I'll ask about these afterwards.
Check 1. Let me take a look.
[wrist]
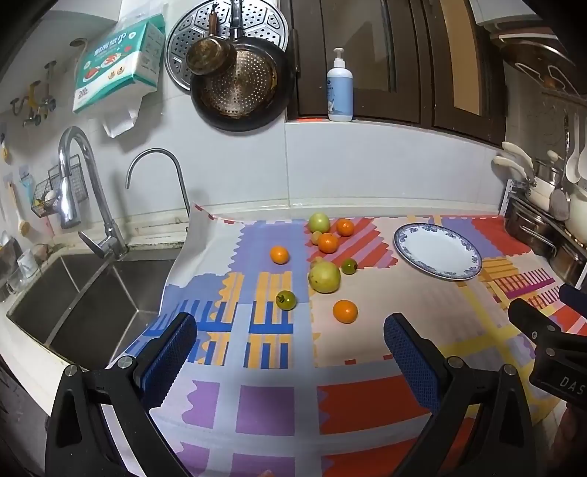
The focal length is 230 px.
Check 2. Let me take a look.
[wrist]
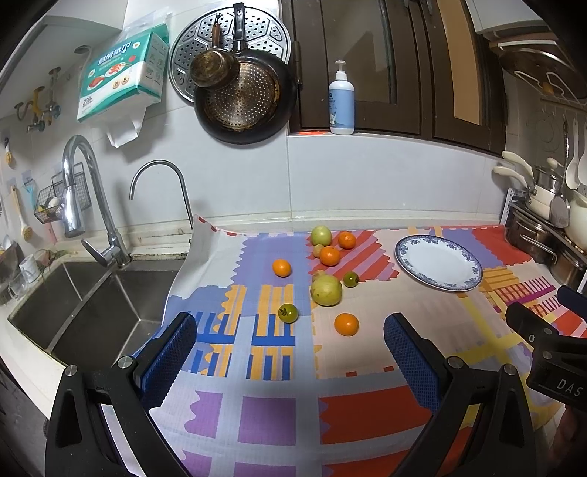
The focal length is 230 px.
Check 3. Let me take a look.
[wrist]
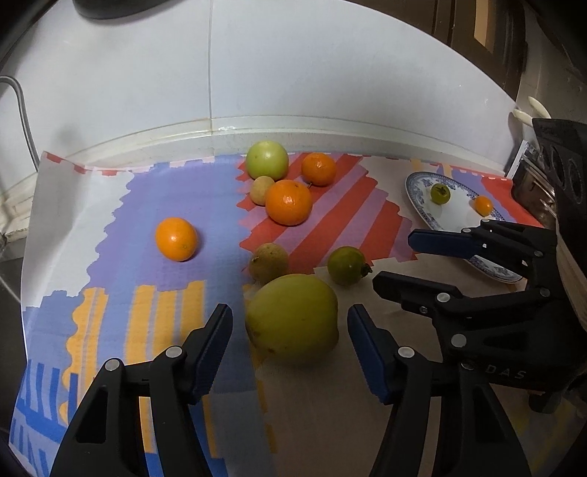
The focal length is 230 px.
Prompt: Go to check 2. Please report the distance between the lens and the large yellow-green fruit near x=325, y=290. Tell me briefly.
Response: Close to 0.330 meters.

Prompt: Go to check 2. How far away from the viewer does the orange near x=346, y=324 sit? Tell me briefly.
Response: Maybe 0.285 meters.

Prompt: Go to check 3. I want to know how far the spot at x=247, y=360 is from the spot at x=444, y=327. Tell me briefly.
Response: ~0.106 meters

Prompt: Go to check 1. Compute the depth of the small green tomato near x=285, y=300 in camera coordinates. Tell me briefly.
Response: Roughly 0.312 meters.

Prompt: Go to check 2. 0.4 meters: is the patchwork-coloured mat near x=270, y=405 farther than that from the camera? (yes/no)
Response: No

